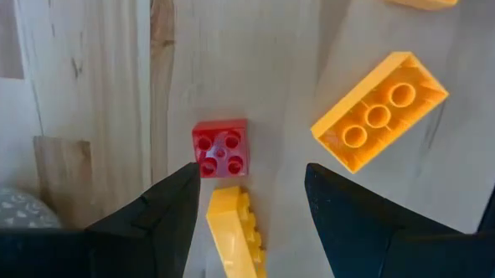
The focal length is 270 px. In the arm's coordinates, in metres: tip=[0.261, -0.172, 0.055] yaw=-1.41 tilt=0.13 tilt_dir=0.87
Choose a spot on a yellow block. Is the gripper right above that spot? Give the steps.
Yellow block: at (235, 227)
Spot straight below the gripper: (258, 132)
Offset right in the image ≈ -0.013 m
Offset up in the image ≈ -0.053 m
Image right, in the arm's axes = (cos(yaw), sin(yaw)) = (cos(-1.41), sin(-1.41)) = (0.160, -0.987)
Image up, in the arm's axes = (-sin(yaw), cos(yaw)) = (0.987, 0.160)
Move = offset right * image right + offset up * image up = -0.013 * (0.160, -0.987) + (-0.053) * (0.987, 0.160) = (-0.054, 0.004) m
New position = tip + move = (0.261, -0.172) + (-0.054, 0.004) = (0.207, -0.168) m
Distance to move = sqrt((-0.054)^2 + 0.004^2) = 0.054 m
Lined up (within 0.02 m)? 0.054 >= 0.02, so no
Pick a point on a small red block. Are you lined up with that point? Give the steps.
Small red block: at (220, 147)
Spot straight below the gripper: (258, 132)
Offset right in the image ≈ -0.022 m
Offset up in the image ≈ -0.006 m
Image right, in the arm's axes = (cos(yaw), sin(yaw)) = (cos(-1.41), sin(-1.41)) = (0.160, -0.987)
Image up, in the arm's axes = (-sin(yaw), cos(yaw)) = (0.987, 0.160)
Move = offset right * image right + offset up * image up = -0.022 * (0.160, -0.987) + (-0.006) * (0.987, 0.160) = (-0.009, 0.021) m
New position = tip + move = (0.261, -0.172) + (-0.009, 0.021) = (0.252, -0.151) m
Distance to move = sqrt((-0.009)^2 + 0.021^2) = 0.023 m
Lined up (within 0.02 m)? 0.023 >= 0.02, so no
